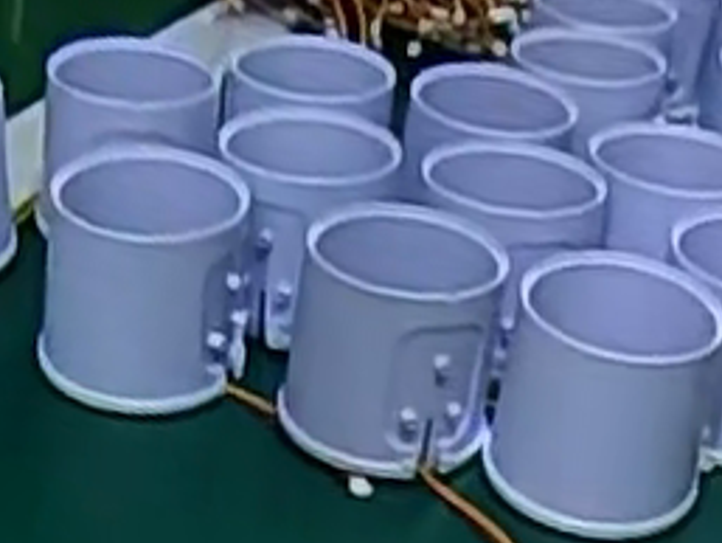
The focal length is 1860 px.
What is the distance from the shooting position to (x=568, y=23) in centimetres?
64.2

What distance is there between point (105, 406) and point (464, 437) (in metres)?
0.095

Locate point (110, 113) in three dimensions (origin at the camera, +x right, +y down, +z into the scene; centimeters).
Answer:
(-7.2, -4.5, 53.6)

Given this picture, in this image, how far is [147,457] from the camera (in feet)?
1.584

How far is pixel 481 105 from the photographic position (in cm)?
56.0

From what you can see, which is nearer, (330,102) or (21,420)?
(21,420)

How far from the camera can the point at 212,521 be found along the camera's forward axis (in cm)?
46.3

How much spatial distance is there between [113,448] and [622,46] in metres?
0.238

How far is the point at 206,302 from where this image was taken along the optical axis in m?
0.481

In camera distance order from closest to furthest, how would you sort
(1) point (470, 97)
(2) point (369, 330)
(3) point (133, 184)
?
(2) point (369, 330), (3) point (133, 184), (1) point (470, 97)

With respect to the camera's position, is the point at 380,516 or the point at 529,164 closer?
the point at 380,516

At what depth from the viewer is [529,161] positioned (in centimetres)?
53.5

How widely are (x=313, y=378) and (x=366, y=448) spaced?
24mm

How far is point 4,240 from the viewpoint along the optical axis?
0.541 metres

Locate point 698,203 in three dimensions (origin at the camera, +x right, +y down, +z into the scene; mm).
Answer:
(94, -19, 519)

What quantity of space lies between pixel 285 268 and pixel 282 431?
0.049m

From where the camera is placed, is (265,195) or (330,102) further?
(330,102)

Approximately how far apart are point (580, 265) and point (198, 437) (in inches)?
4.31

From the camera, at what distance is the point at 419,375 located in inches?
18.23

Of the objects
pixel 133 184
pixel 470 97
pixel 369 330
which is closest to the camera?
pixel 369 330

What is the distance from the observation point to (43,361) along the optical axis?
1.632 feet

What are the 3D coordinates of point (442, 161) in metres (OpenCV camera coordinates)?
(0.023, -0.031, 0.520)

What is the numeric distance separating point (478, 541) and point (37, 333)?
136 millimetres
